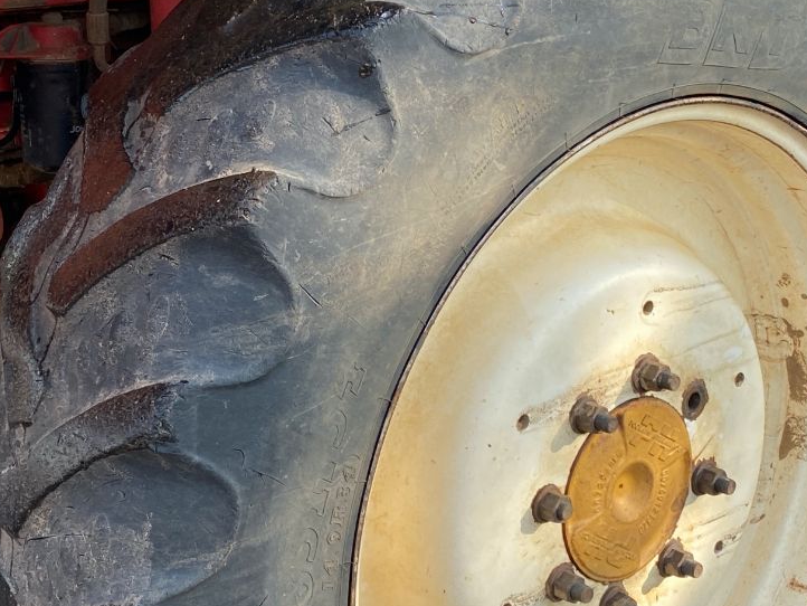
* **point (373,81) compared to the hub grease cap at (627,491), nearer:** point (373,81)
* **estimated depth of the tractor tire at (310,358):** 1.78 m
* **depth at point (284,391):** 1.78 m
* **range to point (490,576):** 2.16 m
